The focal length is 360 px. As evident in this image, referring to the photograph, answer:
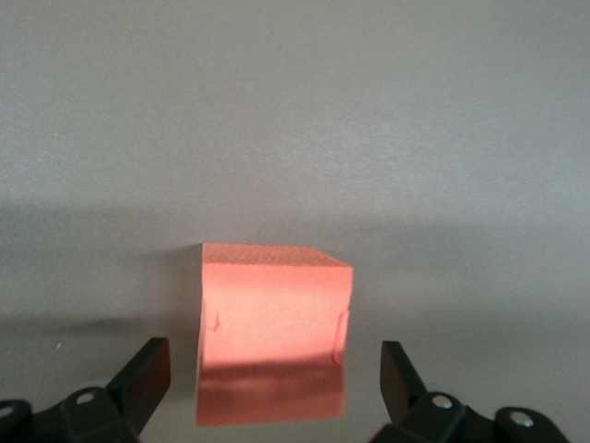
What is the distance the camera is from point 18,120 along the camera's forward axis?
0.162 metres

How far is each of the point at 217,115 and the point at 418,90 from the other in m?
0.112

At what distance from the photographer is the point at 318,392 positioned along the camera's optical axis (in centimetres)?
13.7

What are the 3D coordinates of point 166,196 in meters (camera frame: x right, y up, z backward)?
(-0.063, 0.012, -0.177)

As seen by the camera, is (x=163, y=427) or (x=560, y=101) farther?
(x=560, y=101)

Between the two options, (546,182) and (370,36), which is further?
(546,182)

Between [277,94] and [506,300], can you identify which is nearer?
[277,94]

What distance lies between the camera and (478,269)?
0.711ft

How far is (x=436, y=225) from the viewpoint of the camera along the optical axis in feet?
0.685

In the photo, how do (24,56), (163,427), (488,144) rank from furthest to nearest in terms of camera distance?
(488,144) > (163,427) > (24,56)

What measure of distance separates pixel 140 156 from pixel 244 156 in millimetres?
50

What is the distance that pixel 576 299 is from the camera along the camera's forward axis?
234 millimetres

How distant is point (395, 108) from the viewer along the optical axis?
199 millimetres

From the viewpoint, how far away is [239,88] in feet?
0.594

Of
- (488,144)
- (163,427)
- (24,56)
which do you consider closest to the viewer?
(24,56)

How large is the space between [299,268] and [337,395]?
0.175 ft

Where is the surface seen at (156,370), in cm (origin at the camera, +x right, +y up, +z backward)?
(-5.4, -5.8, -13.8)

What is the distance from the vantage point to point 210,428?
188 millimetres

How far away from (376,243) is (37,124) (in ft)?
0.580

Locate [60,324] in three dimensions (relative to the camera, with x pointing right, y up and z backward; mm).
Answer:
(-112, -50, -171)

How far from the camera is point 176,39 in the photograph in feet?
0.569

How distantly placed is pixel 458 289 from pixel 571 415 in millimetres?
129

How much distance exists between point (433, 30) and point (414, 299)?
6.06 inches
